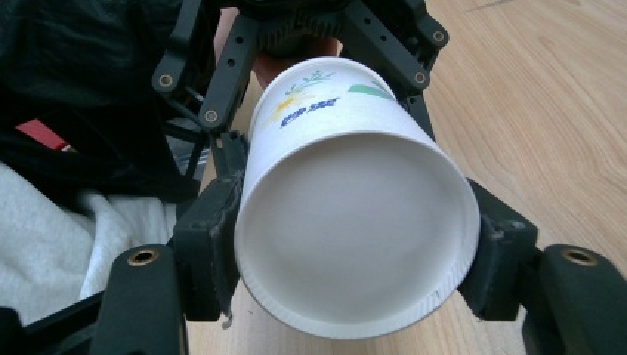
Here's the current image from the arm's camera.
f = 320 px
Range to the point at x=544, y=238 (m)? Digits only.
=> 0.190
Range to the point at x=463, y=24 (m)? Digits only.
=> 0.360
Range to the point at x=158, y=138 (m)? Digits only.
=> 0.364
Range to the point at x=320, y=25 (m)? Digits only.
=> 0.144
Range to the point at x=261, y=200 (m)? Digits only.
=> 0.067
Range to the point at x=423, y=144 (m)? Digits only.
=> 0.063
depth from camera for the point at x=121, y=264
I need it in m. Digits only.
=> 0.064
